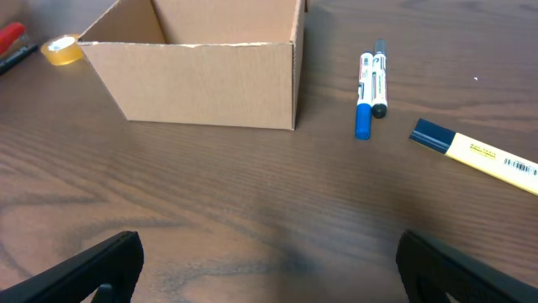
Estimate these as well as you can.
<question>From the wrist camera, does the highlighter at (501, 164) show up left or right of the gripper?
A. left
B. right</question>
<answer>B</answer>
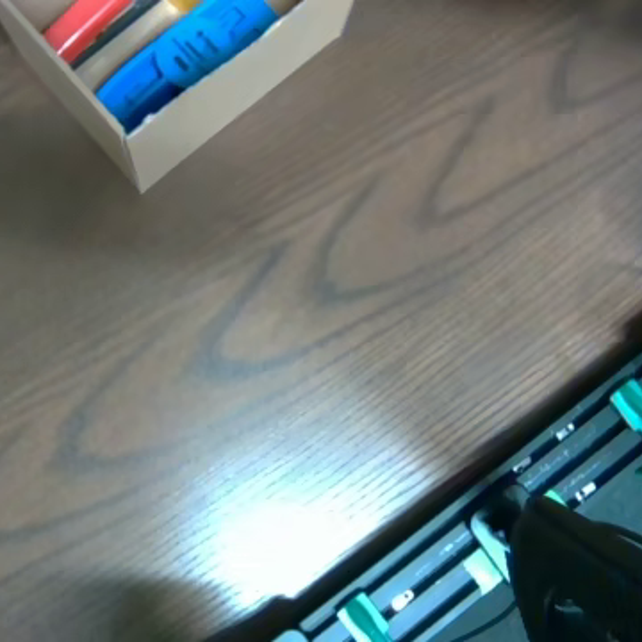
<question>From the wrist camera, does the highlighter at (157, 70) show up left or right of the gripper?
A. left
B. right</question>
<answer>A</answer>
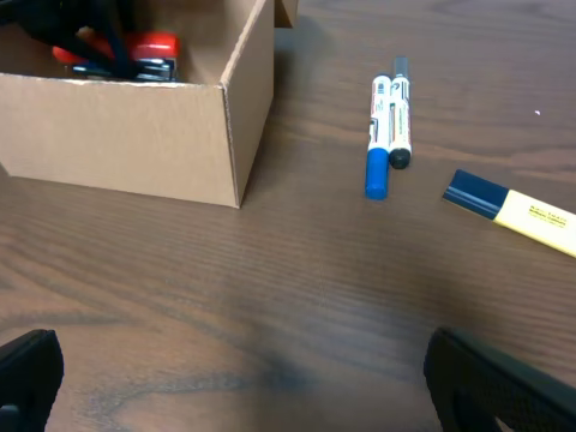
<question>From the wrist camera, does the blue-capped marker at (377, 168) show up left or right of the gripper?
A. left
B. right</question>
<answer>B</answer>
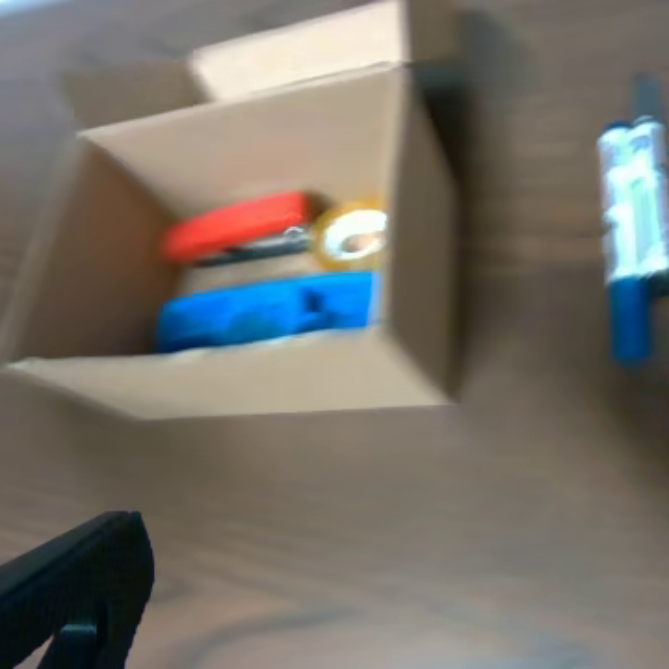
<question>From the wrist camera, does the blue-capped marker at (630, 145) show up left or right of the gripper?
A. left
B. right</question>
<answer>B</answer>
